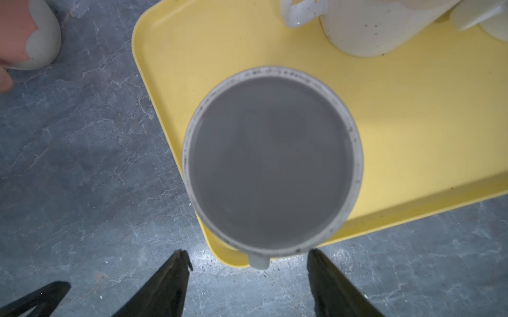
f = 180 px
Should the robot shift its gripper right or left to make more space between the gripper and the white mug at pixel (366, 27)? left
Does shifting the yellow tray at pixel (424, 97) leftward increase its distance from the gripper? nope
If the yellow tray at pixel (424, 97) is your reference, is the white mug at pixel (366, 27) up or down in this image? up
